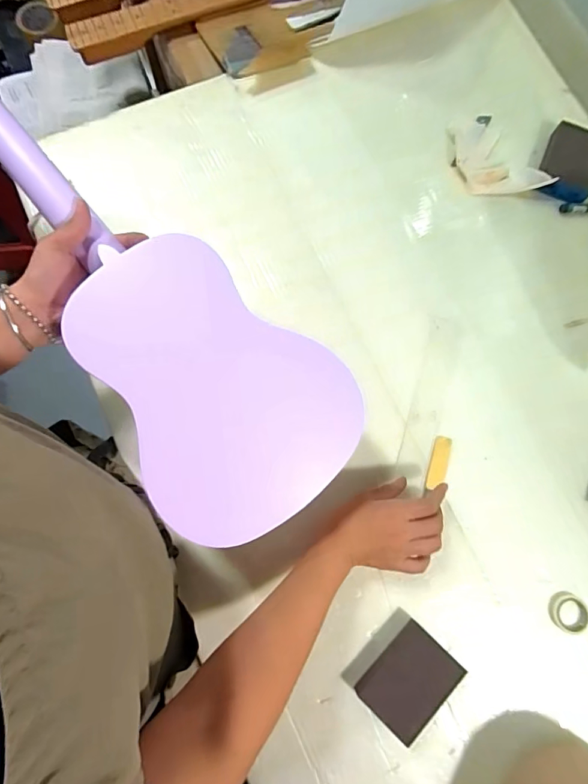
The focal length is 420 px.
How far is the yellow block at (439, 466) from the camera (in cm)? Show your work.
Endpoints: (443, 436), (432, 490)
True size ≈ 6.6 cm
Size in pixels = √((443 − 432)² + (490 − 436)²) = 55 px
Distance from the camera = focal length × true size ÷ size in pixels = 420 × 6.6 ÷ 55 = 50.4 cm
